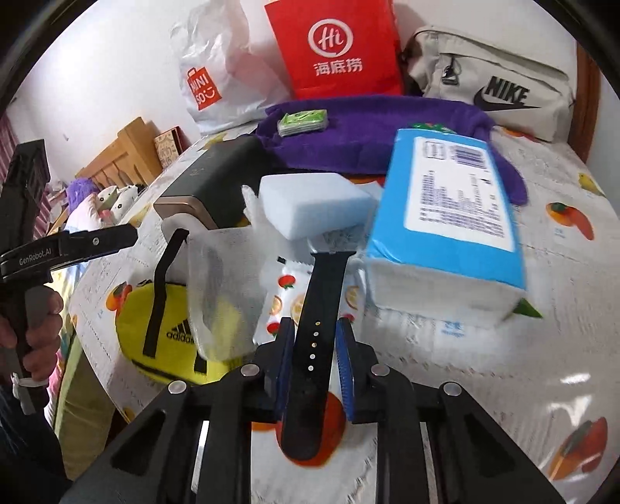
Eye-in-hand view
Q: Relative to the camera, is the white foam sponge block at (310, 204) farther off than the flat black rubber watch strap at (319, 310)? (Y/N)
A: Y
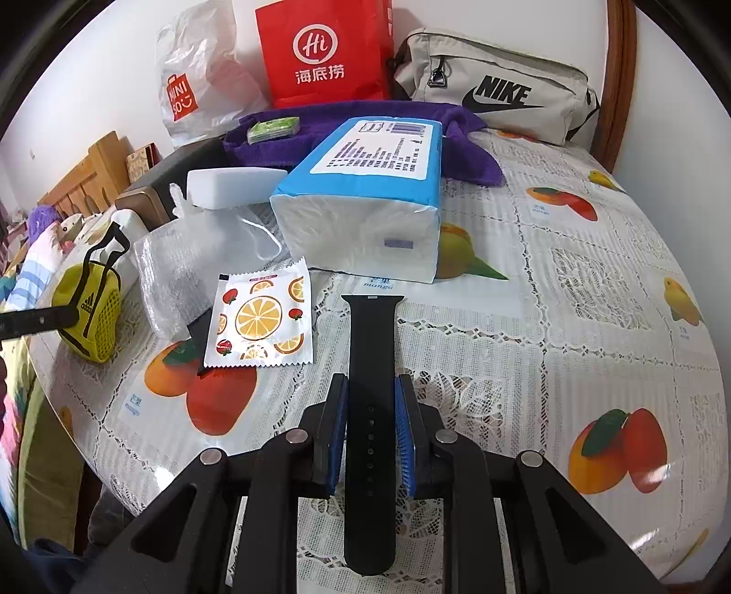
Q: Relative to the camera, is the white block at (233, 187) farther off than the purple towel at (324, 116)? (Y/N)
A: N
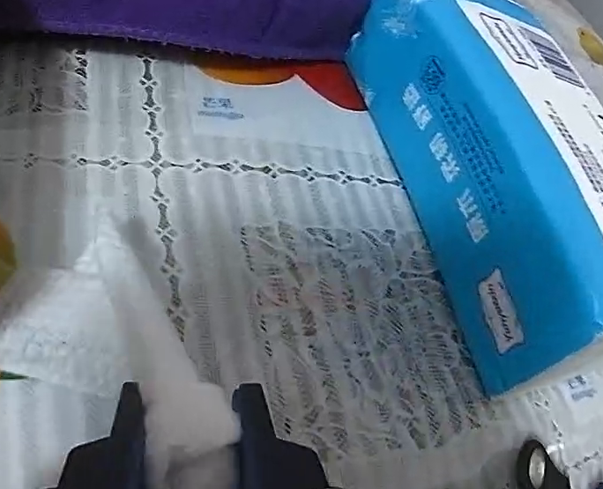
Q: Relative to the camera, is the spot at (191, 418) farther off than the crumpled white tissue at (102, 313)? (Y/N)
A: N
